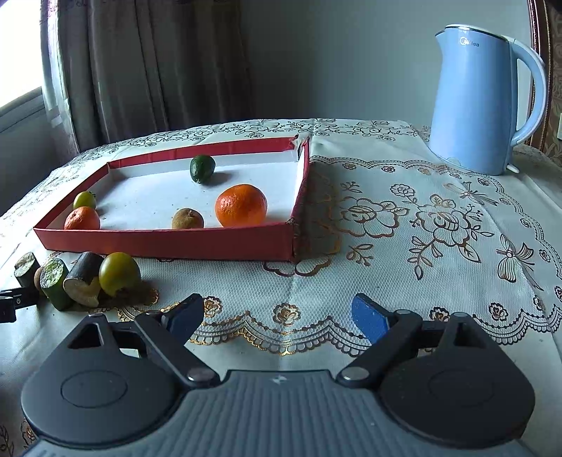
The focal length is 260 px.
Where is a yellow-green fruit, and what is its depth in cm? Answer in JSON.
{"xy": [119, 274], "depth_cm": 16.4}
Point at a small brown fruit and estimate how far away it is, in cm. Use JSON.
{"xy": [188, 219], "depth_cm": 21.0}
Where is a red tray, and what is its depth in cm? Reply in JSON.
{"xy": [169, 240], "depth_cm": 18.8}
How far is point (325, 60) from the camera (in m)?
0.886
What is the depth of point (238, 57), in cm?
105.1
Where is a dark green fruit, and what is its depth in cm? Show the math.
Position in the image: (202, 168)
Edges: (189, 167), (214, 171)
Span in pixels = √((214 - 189)² + (171 - 167)²) = 25 px
True span ≈ 3.1 cm
Distance = focal length · true span / span in pixels = 260 · 3.1 / 25 = 32.2 cm
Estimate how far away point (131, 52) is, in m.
0.629
